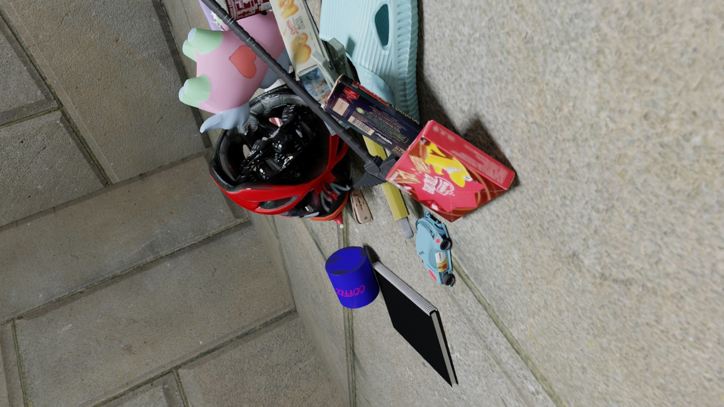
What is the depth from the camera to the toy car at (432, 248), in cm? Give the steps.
Opposite edges: (430, 212), (436, 282)
Physical size parallel to the image plane ~ 9.0 cm
Apparent size = sqrt((436 - 430)**2 + (282 - 212)**2) = 70 px
Focal length ~ 520 px
Distance from the camera = focal length * physical size / apparent size = 520 * 9.0 / 70 = 66.9 cm
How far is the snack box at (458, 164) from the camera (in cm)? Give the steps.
Opposite edges: (419, 133), (507, 189)
Physical size parallel to the image plane ~ 10.2 cm
Apparent size = sqrt((507 - 419)**2 + (189 - 133)**2) = 104 px
Distance from the camera = focal length * physical size / apparent size = 520 * 10.2 / 104 = 51.0 cm
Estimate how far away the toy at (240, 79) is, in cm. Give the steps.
Opposite edges: (239, 19), (238, 126)
Physical size parallel to the image plane ~ 16.1 cm
Apparent size = sqrt((239 - 238)**2 + (126 - 19)**2) = 107 px
Distance from the camera = focal length * physical size / apparent size = 520 * 16.1 / 107 = 78.2 cm
